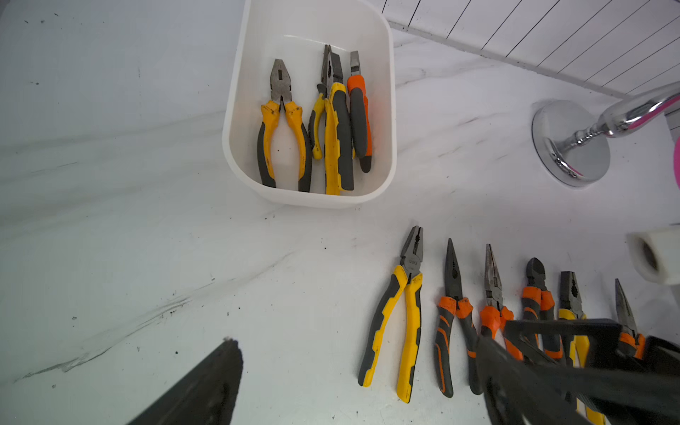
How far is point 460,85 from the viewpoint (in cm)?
38.9

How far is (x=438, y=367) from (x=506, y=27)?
1.688 ft

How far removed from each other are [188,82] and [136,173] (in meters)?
0.11

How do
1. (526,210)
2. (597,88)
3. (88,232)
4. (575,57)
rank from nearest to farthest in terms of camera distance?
(88,232)
(526,210)
(575,57)
(597,88)

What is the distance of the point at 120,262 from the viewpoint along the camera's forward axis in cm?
21.8

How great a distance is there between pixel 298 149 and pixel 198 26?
0.19 meters

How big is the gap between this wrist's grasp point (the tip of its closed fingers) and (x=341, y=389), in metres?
0.19

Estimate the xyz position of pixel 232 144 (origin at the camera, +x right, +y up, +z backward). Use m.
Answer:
(-0.105, 0.057, -0.210)

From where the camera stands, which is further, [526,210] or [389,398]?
[526,210]

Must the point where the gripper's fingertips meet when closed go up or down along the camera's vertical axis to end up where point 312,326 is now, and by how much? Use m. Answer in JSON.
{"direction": "down", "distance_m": 0.060}

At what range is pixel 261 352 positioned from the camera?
0.757 ft

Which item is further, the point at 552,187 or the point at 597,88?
the point at 597,88

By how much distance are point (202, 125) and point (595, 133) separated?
1.852ft

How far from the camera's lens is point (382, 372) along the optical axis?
257 mm

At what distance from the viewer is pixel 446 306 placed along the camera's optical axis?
278 millimetres

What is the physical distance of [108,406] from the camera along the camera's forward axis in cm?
19.4

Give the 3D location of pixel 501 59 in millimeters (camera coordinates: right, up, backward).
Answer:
(293, 282, -466)

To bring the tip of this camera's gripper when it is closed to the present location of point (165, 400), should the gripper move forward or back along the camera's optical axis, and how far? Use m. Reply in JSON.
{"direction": "back", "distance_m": 0.031}

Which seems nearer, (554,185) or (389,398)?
(389,398)

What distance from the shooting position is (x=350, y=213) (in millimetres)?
287

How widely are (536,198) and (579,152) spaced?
0.12m

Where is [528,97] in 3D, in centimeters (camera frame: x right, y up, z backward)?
(31.6, 19.4, -42.7)

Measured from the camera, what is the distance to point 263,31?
0.934 feet

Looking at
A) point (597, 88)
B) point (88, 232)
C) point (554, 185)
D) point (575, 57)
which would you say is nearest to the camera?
point (88, 232)

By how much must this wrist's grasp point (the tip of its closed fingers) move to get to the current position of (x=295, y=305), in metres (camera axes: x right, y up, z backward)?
(-0.058, -0.039, -0.153)

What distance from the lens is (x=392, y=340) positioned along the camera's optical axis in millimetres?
268

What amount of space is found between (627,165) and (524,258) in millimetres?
345
